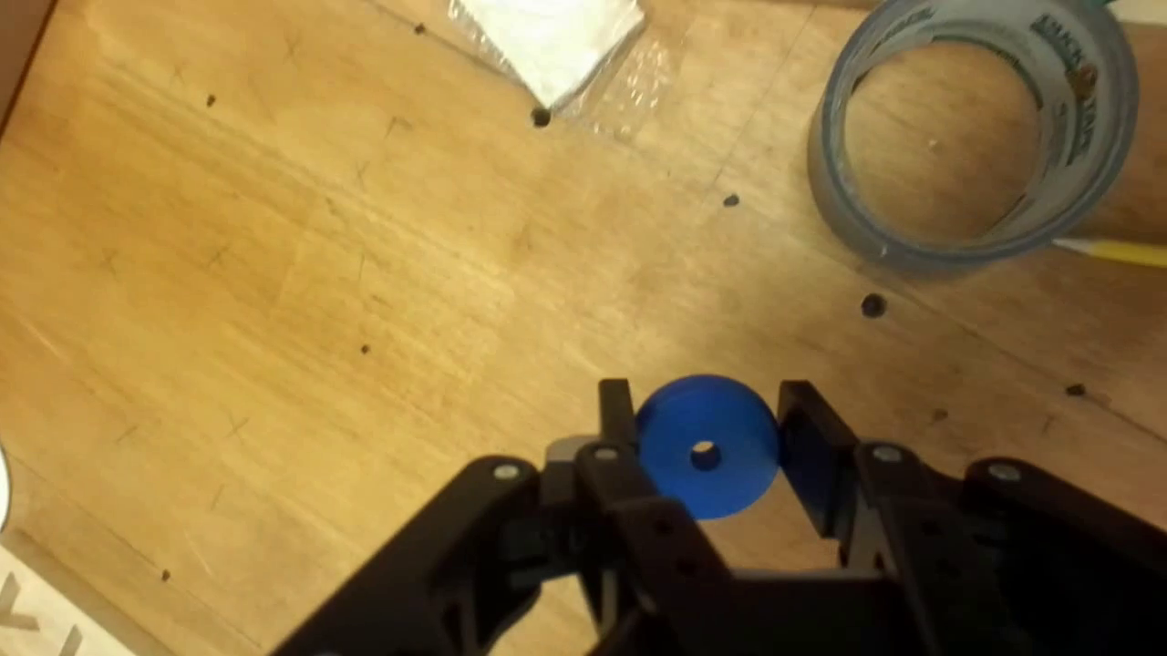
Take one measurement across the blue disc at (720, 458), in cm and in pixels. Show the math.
Real size ≈ 3.6 cm
Edge pixels: (669, 382), (751, 505)
Apparent size = √((751 − 669)² + (505 − 382)²) = 148 px
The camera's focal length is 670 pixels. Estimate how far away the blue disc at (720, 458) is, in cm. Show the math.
Distance from the camera = focal length × real size ÷ apparent size = 670 × 3.6 ÷ 148 = 16.3 cm
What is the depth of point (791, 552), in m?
0.277
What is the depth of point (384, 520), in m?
0.319
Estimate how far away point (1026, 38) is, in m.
0.222
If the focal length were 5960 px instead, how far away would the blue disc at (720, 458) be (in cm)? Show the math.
Distance from the camera = focal length × real size ÷ apparent size = 5960 × 3.6 ÷ 148 = 145.0 cm
